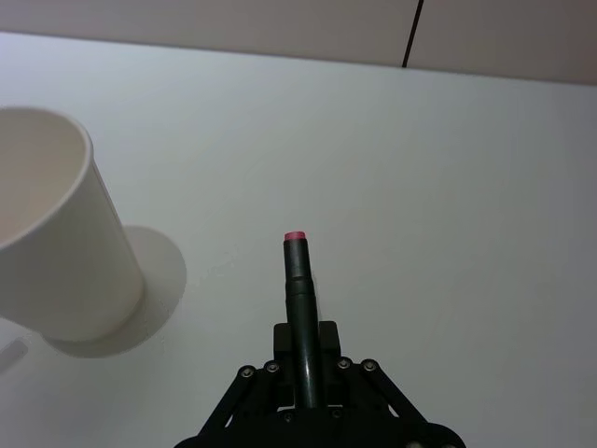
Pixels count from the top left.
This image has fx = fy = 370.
Prompt: Quick one: depth of the red-tipped pen at 297,281? Reply in plain English.
Response: The distance from the camera to the red-tipped pen at 297,281 is 7.1 inches.

Prompt: Estimate the real-world distance between the red-tipped pen at 297,281 and the spot at pixel 520,161. Reply in plain English.
Response: The distance from the red-tipped pen at 297,281 to the spot at pixel 520,161 is 9.4 inches.

Prompt: The spot at pixel 436,389 is how far from the camera? Reply in plain English.
Response: The distance from the camera to the spot at pixel 436,389 is 8.5 inches.

Prompt: Which is the closer of the two, the spot at pixel 530,205 or the spot at pixel 322,312? Reply in plain English.
Response: Looking at the spot at pixel 530,205 and the spot at pixel 322,312, what sits nearer the lens is the spot at pixel 322,312.

